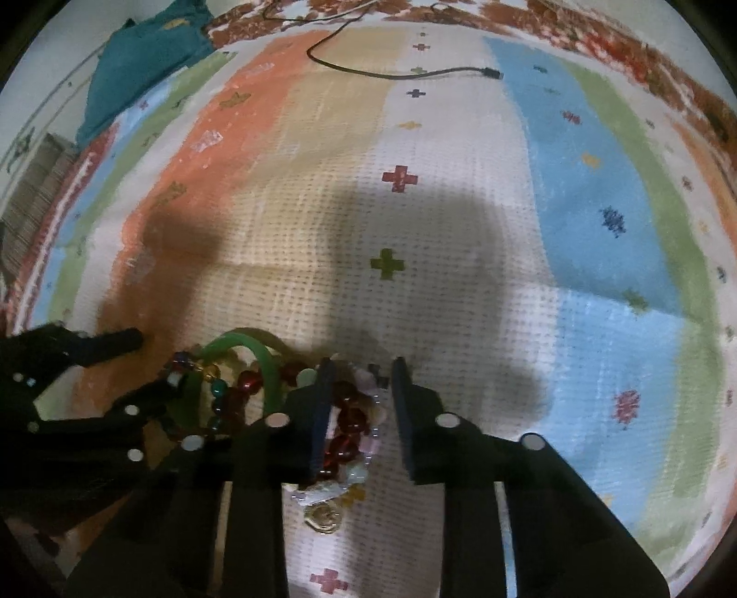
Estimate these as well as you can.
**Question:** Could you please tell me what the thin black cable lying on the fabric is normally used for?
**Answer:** It is normally used to charge or connect an electronic device.

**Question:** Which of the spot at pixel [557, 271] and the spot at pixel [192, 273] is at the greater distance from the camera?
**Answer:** the spot at pixel [192, 273]

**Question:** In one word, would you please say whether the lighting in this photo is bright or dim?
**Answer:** Dim

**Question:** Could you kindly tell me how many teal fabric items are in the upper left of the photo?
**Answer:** There is one teal fabric item in the upper left.

